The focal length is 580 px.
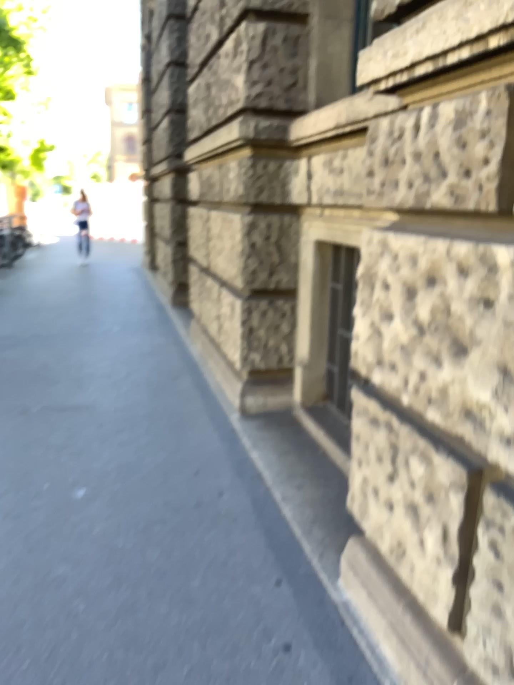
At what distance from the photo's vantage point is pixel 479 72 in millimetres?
1251

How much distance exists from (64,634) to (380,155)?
69.8 inches

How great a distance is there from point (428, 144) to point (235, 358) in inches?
97.7

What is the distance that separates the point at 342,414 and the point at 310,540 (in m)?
1.07

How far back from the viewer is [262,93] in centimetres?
324

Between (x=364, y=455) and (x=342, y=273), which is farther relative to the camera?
(x=342, y=273)

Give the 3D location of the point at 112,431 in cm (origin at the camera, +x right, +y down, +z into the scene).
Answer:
(-88, 54, 351)

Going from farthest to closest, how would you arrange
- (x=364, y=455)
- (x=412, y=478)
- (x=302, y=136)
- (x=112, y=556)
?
(x=302, y=136), (x=112, y=556), (x=364, y=455), (x=412, y=478)

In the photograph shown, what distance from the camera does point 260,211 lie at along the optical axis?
3.39 m

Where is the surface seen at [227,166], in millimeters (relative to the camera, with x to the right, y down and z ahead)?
(-199, -1138, 3797)

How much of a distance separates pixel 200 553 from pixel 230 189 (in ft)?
7.78

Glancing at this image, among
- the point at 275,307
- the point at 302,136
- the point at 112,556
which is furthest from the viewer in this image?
the point at 275,307

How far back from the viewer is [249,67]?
127 inches

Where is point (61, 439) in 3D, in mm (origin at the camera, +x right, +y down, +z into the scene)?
(-1143, 573, 3391)

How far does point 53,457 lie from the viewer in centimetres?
315

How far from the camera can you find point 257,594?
206cm

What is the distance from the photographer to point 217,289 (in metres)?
4.16

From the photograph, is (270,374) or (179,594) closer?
(179,594)

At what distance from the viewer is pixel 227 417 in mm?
3709

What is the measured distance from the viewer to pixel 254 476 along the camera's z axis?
2.93 metres

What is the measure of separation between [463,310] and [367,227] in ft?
4.23

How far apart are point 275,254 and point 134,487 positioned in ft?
5.14

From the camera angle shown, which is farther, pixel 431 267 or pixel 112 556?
pixel 112 556
